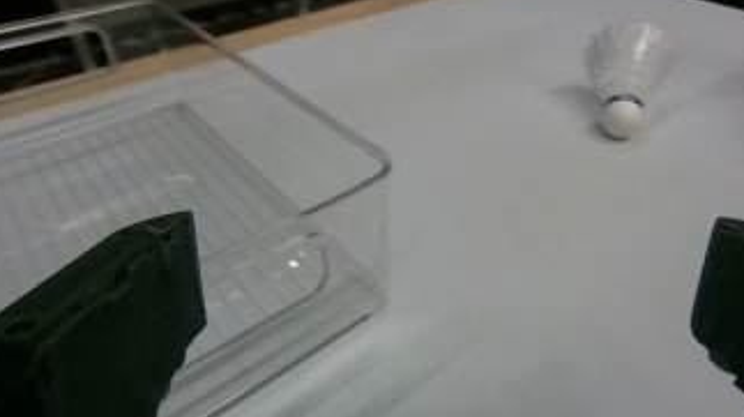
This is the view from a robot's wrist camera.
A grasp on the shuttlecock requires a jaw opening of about 4.7 cm.
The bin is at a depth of 28.4 cm.
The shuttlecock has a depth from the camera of 34.2 cm.
